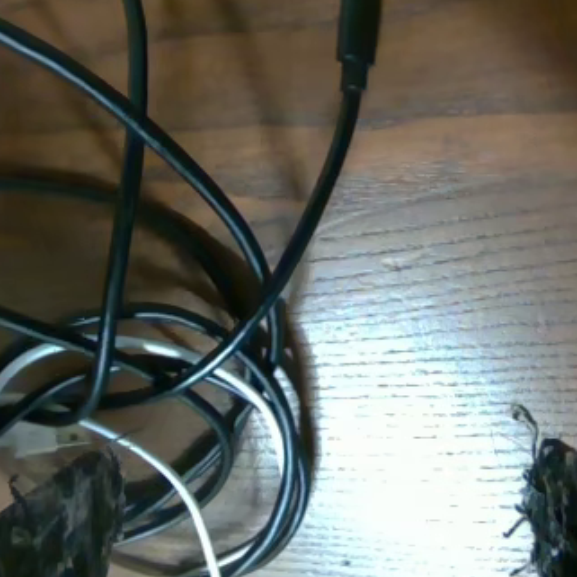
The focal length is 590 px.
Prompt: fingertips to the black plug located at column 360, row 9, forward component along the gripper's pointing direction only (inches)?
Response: 3.6 in.

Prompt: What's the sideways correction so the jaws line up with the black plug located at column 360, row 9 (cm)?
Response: 1.2 cm right.

